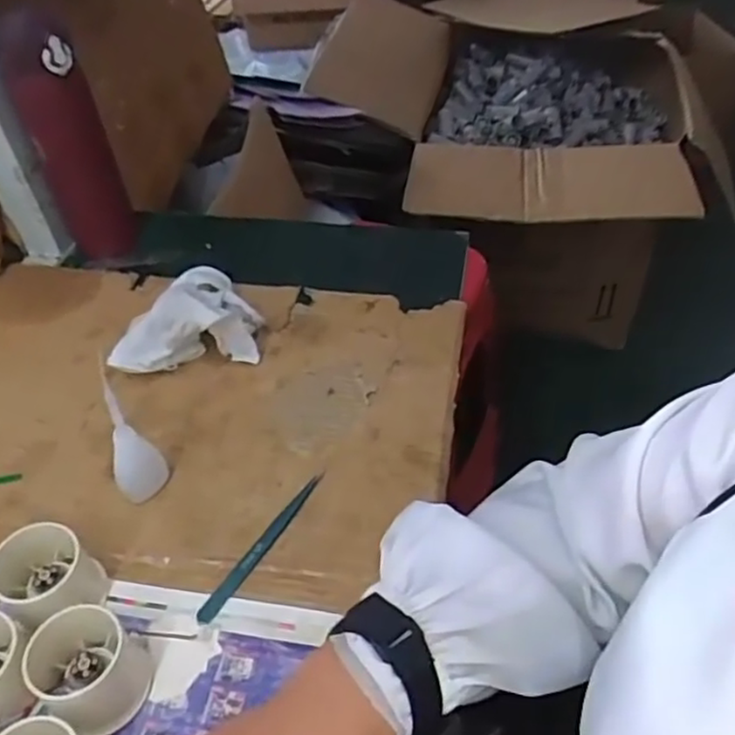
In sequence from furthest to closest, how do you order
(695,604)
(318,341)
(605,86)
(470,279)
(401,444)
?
(605,86)
(470,279)
(318,341)
(401,444)
(695,604)

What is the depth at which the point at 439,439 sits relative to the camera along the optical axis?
0.516 meters

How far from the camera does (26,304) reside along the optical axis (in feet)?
2.041

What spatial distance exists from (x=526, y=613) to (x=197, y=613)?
7.87 inches

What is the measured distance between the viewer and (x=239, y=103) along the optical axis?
3.933 ft

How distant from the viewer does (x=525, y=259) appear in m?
1.407

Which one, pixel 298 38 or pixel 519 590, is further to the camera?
pixel 298 38

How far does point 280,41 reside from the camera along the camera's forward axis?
2280 millimetres

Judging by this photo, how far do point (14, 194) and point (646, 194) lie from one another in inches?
36.11

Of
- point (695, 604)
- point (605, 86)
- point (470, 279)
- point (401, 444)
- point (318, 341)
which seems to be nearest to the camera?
point (695, 604)

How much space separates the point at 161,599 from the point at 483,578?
20.5 cm

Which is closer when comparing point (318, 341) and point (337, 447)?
point (337, 447)

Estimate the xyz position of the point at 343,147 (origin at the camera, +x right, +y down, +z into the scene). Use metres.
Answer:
(-0.046, -0.421, 1.306)

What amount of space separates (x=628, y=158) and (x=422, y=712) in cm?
110.6

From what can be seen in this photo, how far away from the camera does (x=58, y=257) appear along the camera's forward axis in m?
0.703

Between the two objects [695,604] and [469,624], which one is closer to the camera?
[695,604]

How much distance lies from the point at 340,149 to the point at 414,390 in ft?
2.898

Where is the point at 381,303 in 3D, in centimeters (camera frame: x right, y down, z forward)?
(1.3, -5.8, 61.7)

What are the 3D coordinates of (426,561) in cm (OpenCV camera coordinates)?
(3.3, 10.7, 37.7)

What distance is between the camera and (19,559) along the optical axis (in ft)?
1.415

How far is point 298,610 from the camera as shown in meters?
0.422

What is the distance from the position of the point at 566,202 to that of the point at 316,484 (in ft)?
2.636

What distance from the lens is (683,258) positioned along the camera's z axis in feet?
6.206
